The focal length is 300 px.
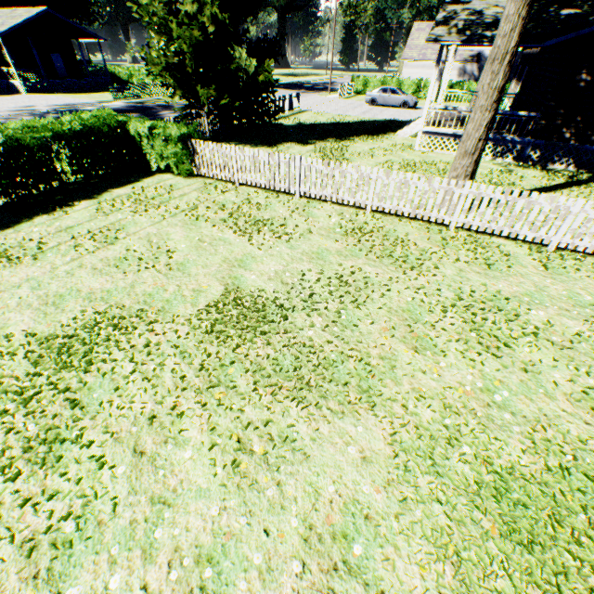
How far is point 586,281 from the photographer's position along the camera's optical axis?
6895mm

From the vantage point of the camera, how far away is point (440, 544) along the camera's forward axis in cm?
306

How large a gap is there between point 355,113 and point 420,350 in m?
26.4

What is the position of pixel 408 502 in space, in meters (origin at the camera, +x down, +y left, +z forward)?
(2.36, -1.28, 3.41)

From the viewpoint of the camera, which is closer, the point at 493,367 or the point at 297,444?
the point at 297,444

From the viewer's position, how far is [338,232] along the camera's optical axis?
27.9ft

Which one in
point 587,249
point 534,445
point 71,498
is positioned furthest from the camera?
point 587,249

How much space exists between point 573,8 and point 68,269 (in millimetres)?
21524

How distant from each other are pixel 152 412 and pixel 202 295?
260cm

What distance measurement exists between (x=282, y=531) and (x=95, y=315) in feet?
16.2

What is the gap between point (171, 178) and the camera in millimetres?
11695

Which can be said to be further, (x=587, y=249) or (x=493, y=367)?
(x=587, y=249)

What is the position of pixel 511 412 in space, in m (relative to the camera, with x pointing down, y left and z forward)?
(1.67, -3.11, 4.30)

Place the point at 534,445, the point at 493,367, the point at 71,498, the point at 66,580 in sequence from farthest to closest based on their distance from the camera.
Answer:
1. the point at 493,367
2. the point at 534,445
3. the point at 71,498
4. the point at 66,580

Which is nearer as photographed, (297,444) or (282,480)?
(282,480)

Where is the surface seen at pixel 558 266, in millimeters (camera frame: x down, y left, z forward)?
(-735, -6367, 7238)

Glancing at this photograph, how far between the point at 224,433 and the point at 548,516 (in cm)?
388

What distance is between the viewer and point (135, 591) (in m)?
2.80

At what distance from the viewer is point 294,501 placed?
339 centimetres

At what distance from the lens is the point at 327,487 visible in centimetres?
351

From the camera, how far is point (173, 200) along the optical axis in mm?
9992

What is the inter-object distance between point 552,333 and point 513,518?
371cm

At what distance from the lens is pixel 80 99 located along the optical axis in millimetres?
28188
